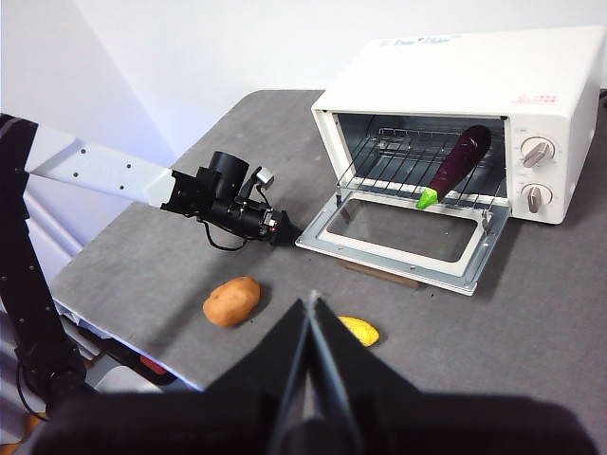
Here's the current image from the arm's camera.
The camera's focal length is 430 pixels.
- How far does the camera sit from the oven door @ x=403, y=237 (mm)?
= 697
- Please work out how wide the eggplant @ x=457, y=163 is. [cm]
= 3.9
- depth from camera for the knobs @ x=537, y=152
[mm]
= 510
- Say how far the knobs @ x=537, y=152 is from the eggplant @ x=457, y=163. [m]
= 0.114
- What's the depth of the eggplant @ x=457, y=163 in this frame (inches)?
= 23.9
